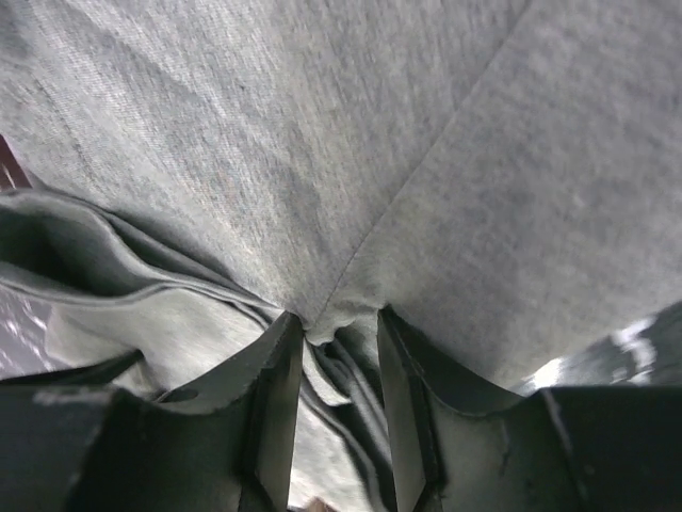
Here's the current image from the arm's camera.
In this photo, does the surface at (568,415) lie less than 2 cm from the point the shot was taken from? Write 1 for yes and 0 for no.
0
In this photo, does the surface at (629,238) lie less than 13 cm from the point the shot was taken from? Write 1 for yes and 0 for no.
1
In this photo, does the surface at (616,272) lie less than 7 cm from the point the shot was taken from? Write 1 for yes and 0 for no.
0
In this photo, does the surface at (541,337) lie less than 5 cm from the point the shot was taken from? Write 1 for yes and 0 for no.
0
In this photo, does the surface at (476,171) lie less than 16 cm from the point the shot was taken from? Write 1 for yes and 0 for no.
1
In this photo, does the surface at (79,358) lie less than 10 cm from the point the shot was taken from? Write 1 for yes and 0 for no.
0
